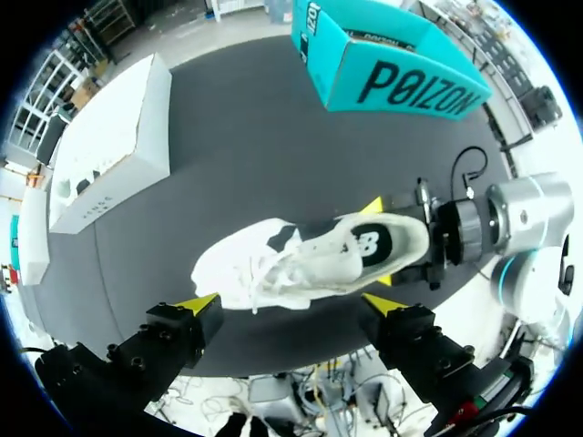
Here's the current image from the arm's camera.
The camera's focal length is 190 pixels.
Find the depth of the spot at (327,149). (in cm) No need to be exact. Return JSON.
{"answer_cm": 29}
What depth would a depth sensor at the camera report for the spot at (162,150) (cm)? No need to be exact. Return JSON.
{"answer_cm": 25}
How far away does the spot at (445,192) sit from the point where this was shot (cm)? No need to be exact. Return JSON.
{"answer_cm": 29}
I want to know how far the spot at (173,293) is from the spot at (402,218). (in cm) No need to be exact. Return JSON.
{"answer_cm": 35}
